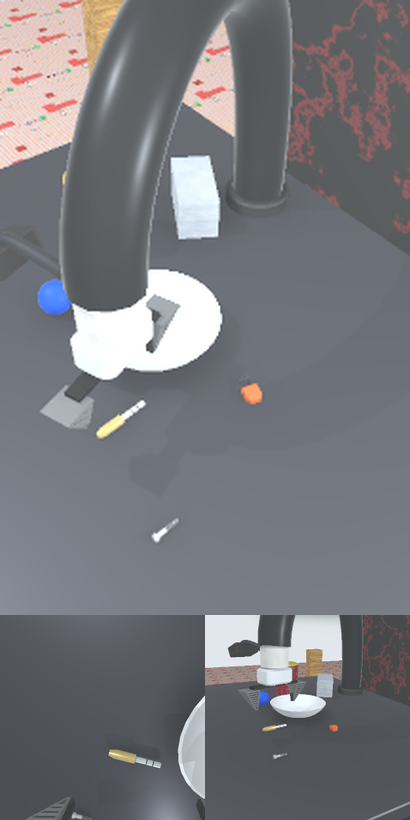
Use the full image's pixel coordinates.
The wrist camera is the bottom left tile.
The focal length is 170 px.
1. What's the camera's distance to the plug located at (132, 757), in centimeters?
approximately 17.6 centimeters
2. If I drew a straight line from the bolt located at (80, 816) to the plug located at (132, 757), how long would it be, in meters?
approximately 0.127 meters
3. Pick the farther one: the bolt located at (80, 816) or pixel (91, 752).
the bolt located at (80, 816)
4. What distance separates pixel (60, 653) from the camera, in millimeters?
approximately 159 millimeters
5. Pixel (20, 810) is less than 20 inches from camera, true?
yes
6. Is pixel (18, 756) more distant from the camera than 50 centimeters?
no
